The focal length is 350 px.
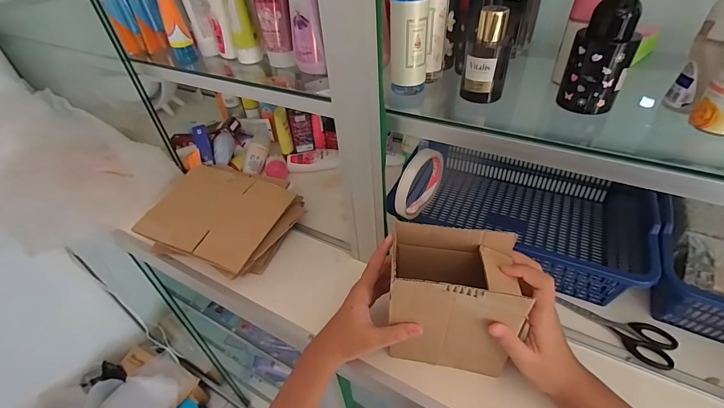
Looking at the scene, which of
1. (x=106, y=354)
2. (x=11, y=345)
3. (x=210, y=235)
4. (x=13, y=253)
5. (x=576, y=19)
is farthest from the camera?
(x=106, y=354)

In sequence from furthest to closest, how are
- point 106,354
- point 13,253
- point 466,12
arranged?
1. point 106,354
2. point 13,253
3. point 466,12

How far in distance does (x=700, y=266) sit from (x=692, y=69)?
0.221 meters

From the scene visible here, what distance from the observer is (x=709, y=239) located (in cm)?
42.1

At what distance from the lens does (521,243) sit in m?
0.555

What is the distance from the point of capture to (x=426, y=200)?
46.1cm

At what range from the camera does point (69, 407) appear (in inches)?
46.04

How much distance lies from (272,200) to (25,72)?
792 millimetres

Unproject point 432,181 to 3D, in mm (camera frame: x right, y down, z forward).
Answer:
(92, -29, 460)

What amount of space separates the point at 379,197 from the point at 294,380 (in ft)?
0.777

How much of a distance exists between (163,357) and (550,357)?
138.4cm

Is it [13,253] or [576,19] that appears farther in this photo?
[13,253]

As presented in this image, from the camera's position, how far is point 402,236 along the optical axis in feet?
1.311

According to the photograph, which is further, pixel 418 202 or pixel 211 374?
pixel 211 374

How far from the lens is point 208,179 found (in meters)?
0.606

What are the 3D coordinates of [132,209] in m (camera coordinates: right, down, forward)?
(-0.438, 0.010, 0.667)

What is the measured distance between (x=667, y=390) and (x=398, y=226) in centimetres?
35.6

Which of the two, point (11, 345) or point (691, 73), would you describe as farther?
point (11, 345)

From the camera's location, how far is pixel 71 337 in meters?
1.262

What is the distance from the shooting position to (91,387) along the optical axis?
116.7 cm

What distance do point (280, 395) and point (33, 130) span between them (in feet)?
2.631

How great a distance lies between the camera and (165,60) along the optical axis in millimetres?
610

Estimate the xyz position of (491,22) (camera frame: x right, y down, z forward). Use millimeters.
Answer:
(129, -181, 349)
